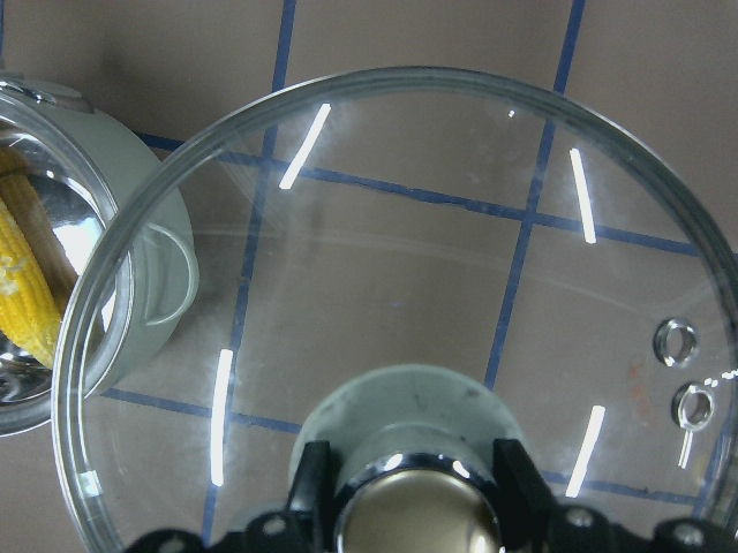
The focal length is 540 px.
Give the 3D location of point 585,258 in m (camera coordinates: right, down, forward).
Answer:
(0.188, -0.016, 0.471)

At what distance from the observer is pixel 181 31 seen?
0.45m

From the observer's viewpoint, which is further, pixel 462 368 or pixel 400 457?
pixel 462 368

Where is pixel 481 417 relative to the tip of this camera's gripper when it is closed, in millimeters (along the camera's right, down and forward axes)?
(19, -18, -11)

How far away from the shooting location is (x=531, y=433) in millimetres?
496

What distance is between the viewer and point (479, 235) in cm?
47.3

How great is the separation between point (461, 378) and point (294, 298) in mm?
344

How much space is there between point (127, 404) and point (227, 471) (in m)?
0.11

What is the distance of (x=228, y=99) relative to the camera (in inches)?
17.97

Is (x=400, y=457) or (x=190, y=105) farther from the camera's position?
(x=190, y=105)

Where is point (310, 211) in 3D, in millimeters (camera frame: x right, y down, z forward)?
(-53, -57, 468)

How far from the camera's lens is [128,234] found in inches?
7.16

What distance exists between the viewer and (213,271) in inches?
18.68

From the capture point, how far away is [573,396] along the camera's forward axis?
48.6 centimetres

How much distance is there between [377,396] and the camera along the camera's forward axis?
0.494ft

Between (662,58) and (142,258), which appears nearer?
(142,258)

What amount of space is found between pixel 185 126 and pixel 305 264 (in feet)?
0.51

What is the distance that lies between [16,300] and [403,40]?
0.36 meters

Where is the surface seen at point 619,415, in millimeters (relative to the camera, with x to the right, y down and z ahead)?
(221, 124, 477)

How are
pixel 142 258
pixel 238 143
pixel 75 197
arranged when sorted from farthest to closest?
pixel 75 197, pixel 142 258, pixel 238 143

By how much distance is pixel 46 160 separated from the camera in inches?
16.20

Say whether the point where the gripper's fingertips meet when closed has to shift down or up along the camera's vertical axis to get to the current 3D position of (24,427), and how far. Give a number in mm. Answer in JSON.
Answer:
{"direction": "down", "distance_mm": 48}

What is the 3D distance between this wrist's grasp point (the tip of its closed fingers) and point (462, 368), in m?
0.34

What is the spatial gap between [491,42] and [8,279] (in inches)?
16.58

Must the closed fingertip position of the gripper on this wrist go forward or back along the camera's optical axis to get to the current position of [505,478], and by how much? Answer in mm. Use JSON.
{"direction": "back", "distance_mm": 20}

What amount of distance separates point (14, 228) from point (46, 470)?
0.25m

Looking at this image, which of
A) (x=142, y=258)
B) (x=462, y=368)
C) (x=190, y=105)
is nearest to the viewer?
(x=142, y=258)
